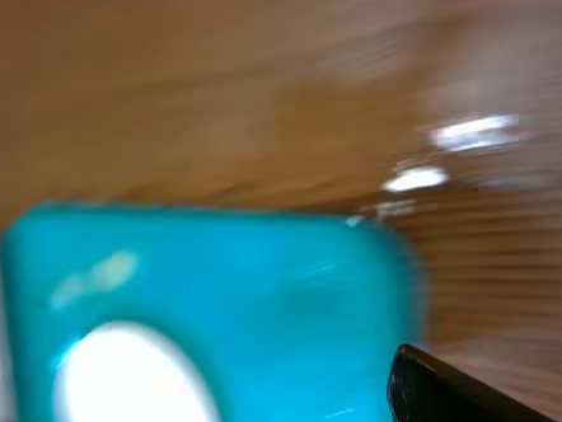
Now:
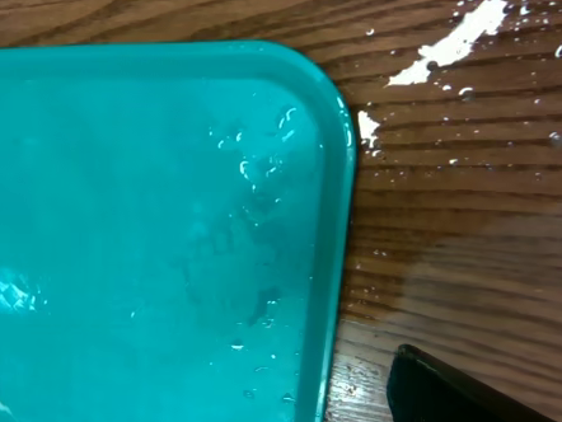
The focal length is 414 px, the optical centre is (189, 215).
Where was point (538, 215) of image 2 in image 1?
[492, 328]
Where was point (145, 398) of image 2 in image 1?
out of view
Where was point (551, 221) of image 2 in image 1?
[500, 331]
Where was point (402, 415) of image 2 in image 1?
on the gripper
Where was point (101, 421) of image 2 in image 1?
out of view
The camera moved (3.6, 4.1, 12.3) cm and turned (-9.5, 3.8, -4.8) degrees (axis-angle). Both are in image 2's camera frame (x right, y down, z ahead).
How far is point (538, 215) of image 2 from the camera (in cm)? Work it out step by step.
In image 1: (492, 328)
Lens distortion: small
Corrected for the turn = (492, 328) rotated by (9.5, -3.8, 4.8) degrees = (436, 275)
Shift in x = 436 − 538 = -102 px
Pixels from centre = 436 − 189 = 247 px
Depth = (focal length × move right − pixels from centre × move ahead) / shift = (414 × 3.6 − 247 × 12.3) / (-102) = (1490.4 − 3038.1) / (-102) = -1547.7 / (-102) = 15.2 cm
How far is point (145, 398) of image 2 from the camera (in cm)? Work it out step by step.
In image 1: out of view, so can't triangulate
Depth by eye ≈ 25.5 cm
